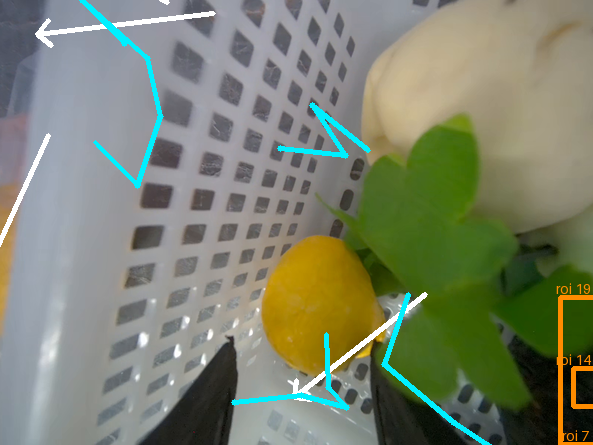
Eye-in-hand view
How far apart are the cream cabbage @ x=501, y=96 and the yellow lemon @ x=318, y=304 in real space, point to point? roughly 2.9 inches
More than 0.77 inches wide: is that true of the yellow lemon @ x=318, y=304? yes
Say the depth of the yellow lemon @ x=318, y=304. roughly 3.5 inches
